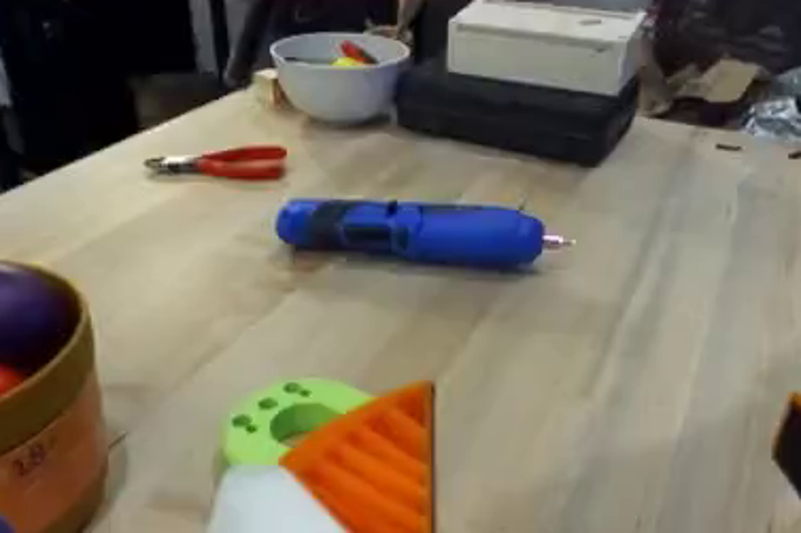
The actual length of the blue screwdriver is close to 0.238 m.
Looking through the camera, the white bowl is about 0.810 m away.
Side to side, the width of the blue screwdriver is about 0.041 m.
